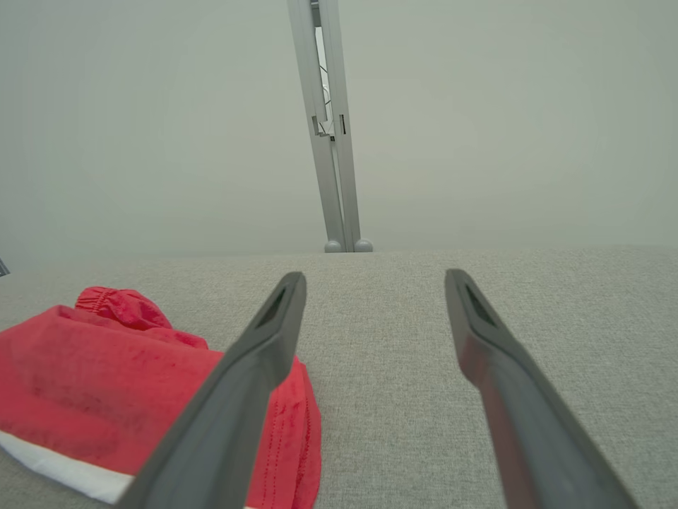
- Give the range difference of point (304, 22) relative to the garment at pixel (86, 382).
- 14.6 inches
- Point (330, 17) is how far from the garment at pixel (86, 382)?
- 23.8 inches
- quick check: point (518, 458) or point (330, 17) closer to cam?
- point (518, 458)
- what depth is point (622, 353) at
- 10.1 inches
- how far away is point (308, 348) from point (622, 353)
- 9.9 inches
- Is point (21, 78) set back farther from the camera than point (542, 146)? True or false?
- true
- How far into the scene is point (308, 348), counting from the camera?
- 11.9 inches
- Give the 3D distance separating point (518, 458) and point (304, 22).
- 26.7 inches
